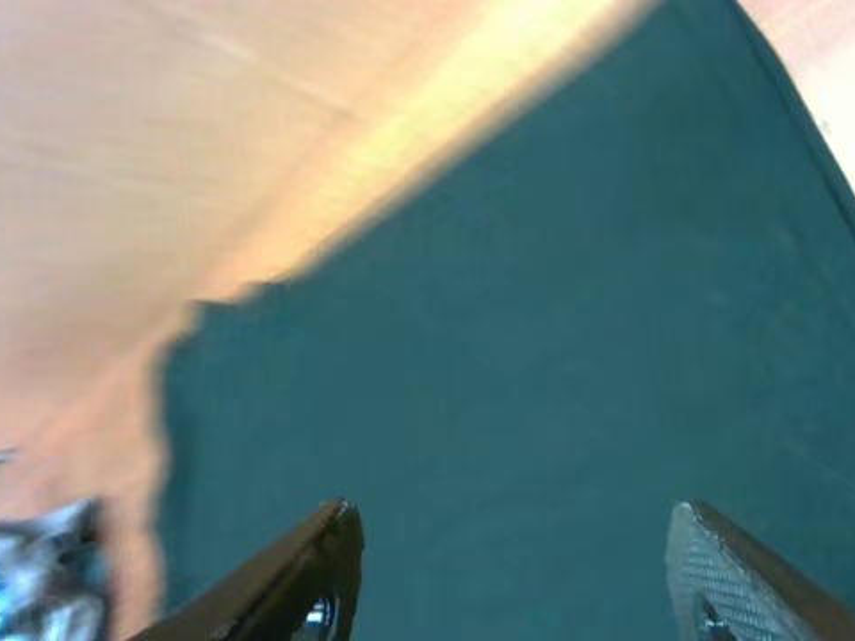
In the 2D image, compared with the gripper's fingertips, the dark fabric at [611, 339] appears higher.
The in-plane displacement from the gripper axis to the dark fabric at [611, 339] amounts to 49mm right and 60mm down.
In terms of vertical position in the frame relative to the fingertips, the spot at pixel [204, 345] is further up.
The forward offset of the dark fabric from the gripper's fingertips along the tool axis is 191mm.
